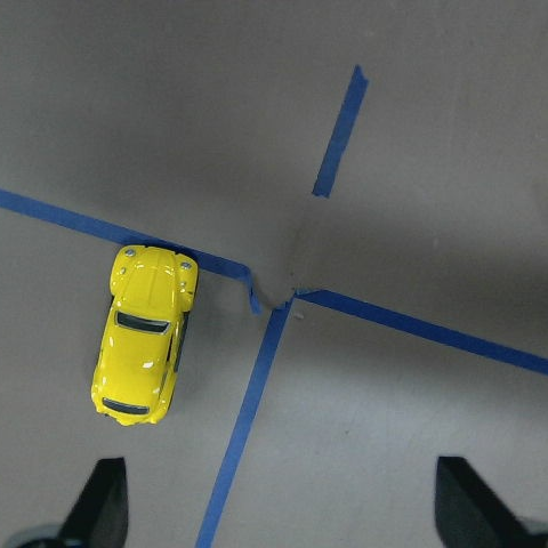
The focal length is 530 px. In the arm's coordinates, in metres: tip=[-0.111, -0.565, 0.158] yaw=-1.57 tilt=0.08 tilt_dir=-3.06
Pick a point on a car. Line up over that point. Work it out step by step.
Car: pixel (152, 279)
Where the gripper would land: (261, 320)
Error right in the image ≈ -0.061 m
Error up in the image ≈ 0.031 m
Image right, in the arm's axes = (cos(yaw), sin(yaw)) = (cos(-1.57), sin(-1.57)) = (0.001, -1.000)
Image up, in the arm's axes = (-sin(yaw), cos(yaw)) = (1.000, 0.001)
Move = error right · image right + error up · image up = -0.061 · (0.001, -1.000) + 0.031 · (1.000, 0.001) = (0.031, 0.061) m
New position = tip + move = (-0.111, -0.565) + (0.031, 0.061) = (-0.080, -0.504) m
Length of the move = √(0.031² + 0.061²) = 0.068 m
Lined up before moving (within 0.02 m)? 0.068 ≥ 0.02, so no
